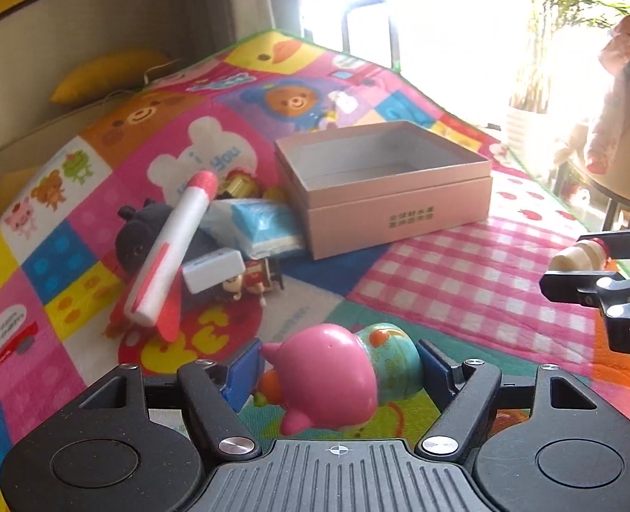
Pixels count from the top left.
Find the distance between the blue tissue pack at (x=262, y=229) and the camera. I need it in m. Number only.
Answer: 0.292
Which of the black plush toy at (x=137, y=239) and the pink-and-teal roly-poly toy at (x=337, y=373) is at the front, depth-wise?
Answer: pink-and-teal roly-poly toy
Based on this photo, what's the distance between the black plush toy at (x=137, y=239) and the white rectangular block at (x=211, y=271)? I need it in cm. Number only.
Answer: 9.2
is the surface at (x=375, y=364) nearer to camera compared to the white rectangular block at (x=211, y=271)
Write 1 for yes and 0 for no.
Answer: 1
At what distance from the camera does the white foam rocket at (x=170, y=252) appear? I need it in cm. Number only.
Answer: 26.9
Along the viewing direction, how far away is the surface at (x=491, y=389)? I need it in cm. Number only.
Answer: 7.8
